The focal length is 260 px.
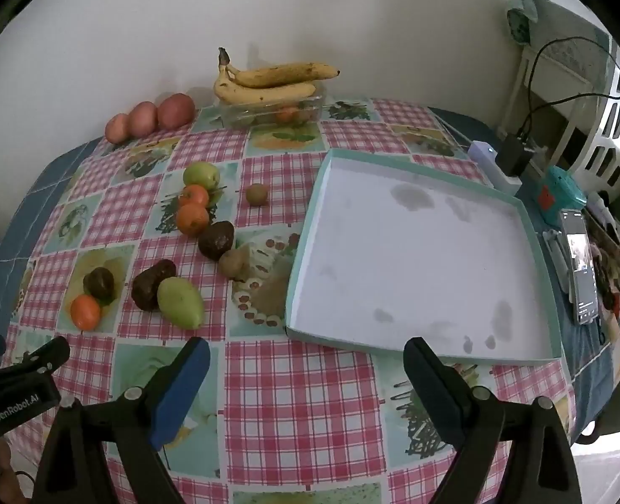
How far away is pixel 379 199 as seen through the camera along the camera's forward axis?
298 mm

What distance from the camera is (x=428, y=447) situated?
148 mm

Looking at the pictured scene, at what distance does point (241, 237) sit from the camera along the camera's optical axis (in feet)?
0.878

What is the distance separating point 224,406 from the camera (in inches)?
6.68

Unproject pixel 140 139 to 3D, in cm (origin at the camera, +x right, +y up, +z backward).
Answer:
(-35.4, 24.4, -42.1)

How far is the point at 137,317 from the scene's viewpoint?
0.211 m

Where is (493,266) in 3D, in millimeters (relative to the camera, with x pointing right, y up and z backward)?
(215, -13, -247)

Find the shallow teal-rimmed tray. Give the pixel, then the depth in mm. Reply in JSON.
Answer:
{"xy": [423, 254], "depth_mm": 255}

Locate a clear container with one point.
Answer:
[272,110]

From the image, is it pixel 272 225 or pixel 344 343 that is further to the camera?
pixel 272 225

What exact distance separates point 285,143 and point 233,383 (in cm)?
32.5

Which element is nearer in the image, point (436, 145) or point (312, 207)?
point (312, 207)

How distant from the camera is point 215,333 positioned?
20.7cm

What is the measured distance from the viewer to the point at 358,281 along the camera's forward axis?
0.236 metres

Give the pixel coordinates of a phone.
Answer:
(579,261)

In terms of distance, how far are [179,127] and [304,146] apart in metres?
0.285

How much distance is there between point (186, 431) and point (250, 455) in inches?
2.22

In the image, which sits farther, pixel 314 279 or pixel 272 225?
pixel 272 225

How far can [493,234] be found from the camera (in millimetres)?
275

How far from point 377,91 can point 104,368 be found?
669mm
